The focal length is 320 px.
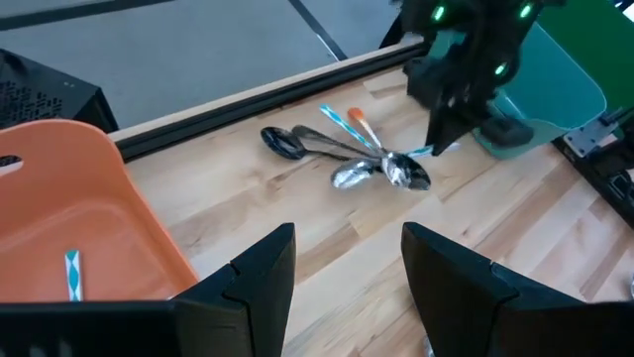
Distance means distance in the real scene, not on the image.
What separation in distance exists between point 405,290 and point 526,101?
47.0cm

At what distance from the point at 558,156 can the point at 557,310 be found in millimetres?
712

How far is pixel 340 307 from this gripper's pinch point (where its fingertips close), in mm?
294

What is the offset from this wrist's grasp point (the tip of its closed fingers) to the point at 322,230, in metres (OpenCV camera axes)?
(-0.007, 0.043, 0.300)

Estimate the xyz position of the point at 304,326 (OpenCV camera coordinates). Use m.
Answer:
(-0.017, 0.160, 0.354)

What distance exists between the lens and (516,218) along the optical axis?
512mm

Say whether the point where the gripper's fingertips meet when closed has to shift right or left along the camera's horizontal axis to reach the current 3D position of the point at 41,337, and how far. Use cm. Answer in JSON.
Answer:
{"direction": "left", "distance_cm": 4.2}

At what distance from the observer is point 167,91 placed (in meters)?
1.420

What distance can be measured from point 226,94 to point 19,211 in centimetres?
127.2

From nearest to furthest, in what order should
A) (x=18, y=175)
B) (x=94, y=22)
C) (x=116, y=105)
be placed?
(x=18, y=175) → (x=116, y=105) → (x=94, y=22)

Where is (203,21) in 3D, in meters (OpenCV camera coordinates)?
(-0.608, -0.836, 1.661)

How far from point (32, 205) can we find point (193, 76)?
133.1 cm

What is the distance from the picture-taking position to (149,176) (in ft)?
1.246

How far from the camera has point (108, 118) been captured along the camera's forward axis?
773 millimetres

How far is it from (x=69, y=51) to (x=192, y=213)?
150.9cm

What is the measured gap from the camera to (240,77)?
61.37 inches

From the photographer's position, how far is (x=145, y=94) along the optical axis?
1.387 m

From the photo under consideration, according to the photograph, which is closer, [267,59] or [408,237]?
[408,237]

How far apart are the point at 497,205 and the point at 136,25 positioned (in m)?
1.751

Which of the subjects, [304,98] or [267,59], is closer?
[304,98]

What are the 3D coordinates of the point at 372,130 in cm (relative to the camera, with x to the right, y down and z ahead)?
(8.3, -8.1, 50.9)

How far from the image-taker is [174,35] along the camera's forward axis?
1572 mm

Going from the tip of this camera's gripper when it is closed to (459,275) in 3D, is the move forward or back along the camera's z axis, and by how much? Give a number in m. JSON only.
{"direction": "back", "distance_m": 0.039}

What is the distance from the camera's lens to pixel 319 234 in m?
0.407

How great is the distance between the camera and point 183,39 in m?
1.574

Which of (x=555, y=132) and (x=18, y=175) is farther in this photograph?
(x=555, y=132)

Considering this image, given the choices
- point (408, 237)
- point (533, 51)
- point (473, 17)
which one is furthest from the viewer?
point (533, 51)
